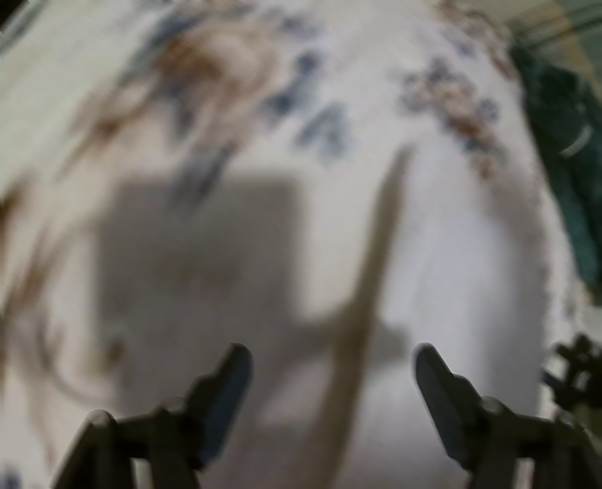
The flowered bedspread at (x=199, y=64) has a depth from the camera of 178 millimetres.
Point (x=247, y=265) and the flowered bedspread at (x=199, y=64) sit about 162 millimetres from each other.
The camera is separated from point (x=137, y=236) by 145 millimetres.
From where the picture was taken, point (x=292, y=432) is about 160 millimetres away.
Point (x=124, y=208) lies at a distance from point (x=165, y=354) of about 88 millimetres.
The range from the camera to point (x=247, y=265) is 172 millimetres.
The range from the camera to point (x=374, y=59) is 264 millimetres.
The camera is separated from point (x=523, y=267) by 337 millimetres.
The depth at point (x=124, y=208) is 143 millimetres.
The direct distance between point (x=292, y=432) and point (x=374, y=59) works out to 366 millimetres.
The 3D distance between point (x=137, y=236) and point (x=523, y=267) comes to 484 millimetres.
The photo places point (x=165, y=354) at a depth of 139 millimetres.
